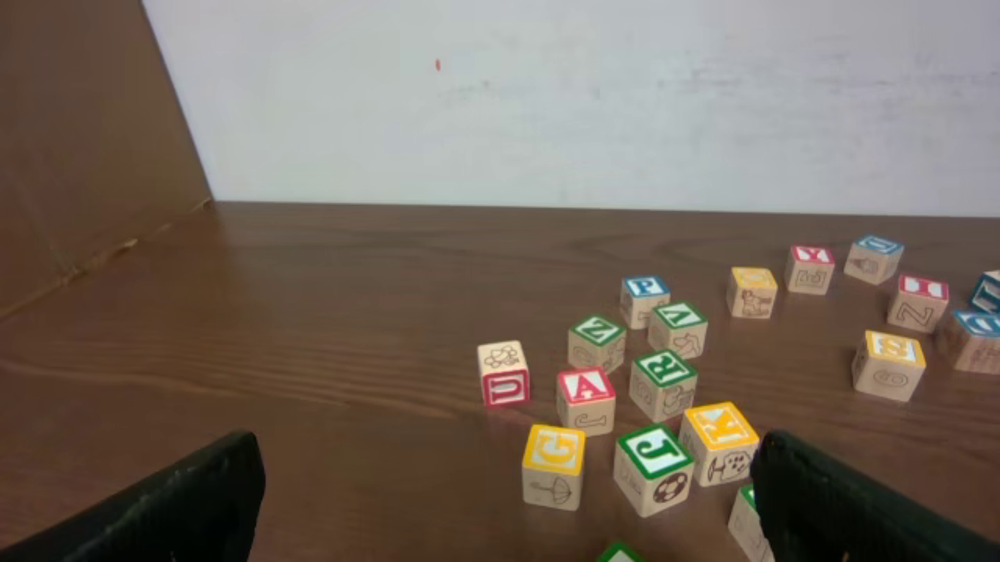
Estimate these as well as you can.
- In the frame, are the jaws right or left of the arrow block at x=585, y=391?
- Left.
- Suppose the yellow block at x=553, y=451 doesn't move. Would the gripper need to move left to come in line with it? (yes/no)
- No.
